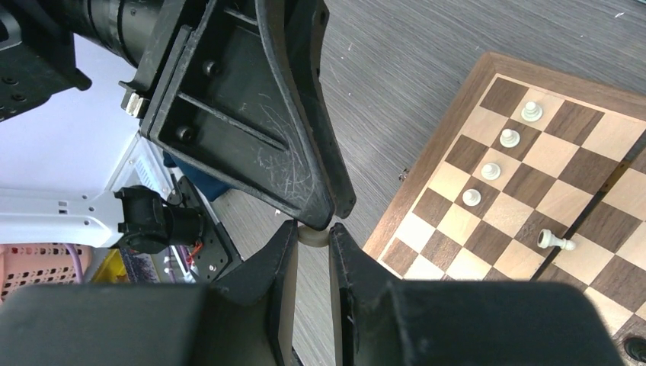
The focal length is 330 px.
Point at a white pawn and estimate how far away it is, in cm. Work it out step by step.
Pixel: (548, 240)
Edges: (538, 238), (572, 241)
Span in pixels = √((572 − 538)² + (241 − 238)²) = 34 px
Physical span ≈ 2.6 cm
Distance from the camera = focal length × physical span ÷ span in pixels = 330 × 2.6 ÷ 34 = 25.2 cm
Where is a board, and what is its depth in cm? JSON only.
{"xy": [440, 239], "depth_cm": 32.1}
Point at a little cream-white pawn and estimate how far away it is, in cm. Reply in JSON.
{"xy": [490, 171], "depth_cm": 29.5}
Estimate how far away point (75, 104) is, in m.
0.604
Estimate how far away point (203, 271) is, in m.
0.532
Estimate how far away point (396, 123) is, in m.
0.391
